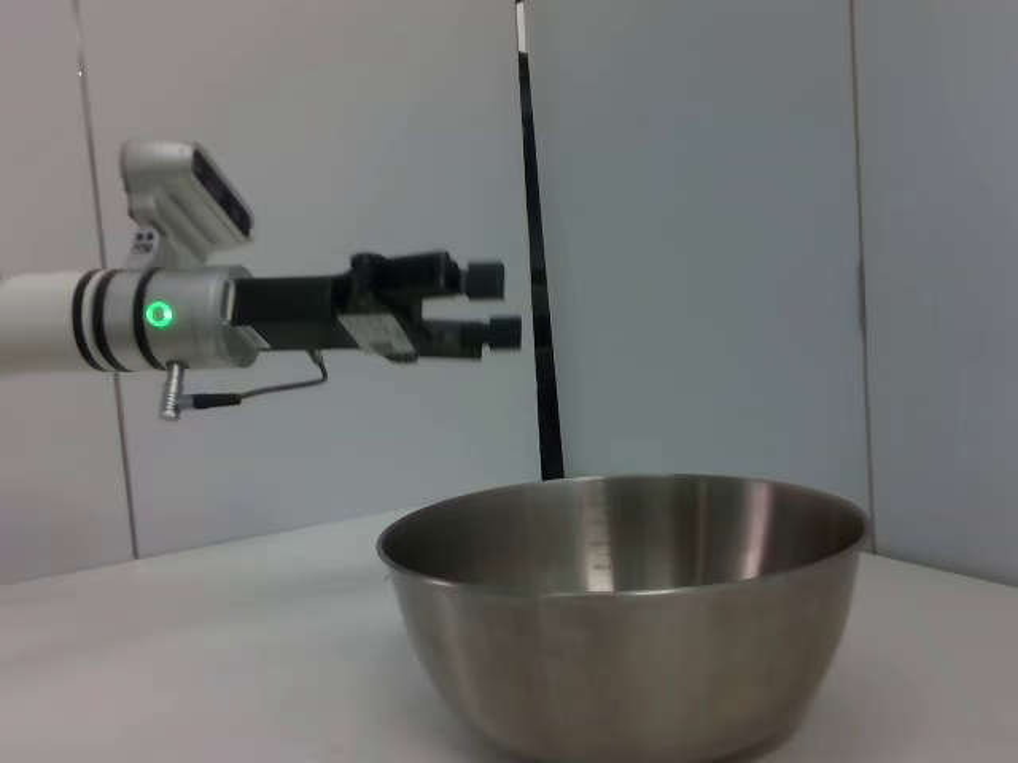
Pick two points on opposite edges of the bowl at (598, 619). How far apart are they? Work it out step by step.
Physical span: about 18.1 cm
Opposite edges: (404, 619), (845, 619)
Apparent span = 845 - 404 = 441 px
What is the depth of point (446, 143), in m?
0.94
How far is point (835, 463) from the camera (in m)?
0.71
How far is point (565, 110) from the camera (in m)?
0.92
